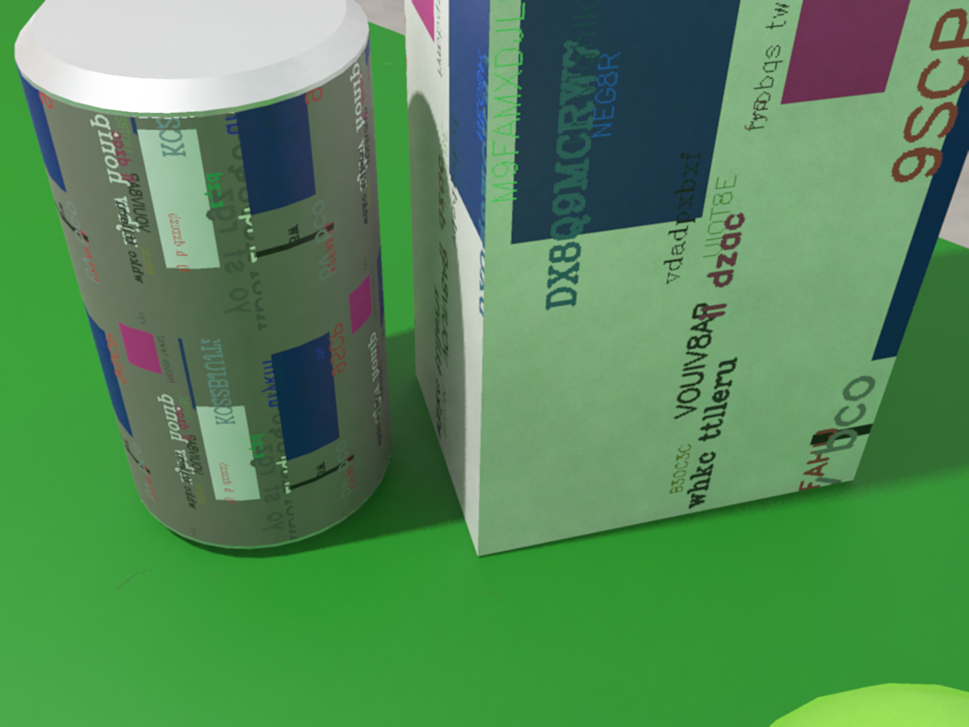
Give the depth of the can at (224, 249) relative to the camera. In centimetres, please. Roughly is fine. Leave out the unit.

20

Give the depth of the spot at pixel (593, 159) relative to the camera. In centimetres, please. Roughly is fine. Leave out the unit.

20

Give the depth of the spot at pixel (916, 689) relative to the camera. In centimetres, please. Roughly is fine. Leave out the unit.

17

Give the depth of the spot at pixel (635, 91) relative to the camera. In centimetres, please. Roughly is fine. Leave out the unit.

19

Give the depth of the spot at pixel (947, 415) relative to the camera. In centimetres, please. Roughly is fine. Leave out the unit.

30

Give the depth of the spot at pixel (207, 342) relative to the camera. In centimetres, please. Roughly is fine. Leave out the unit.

21

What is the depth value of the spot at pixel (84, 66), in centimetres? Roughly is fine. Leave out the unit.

19

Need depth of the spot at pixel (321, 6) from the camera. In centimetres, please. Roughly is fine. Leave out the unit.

21

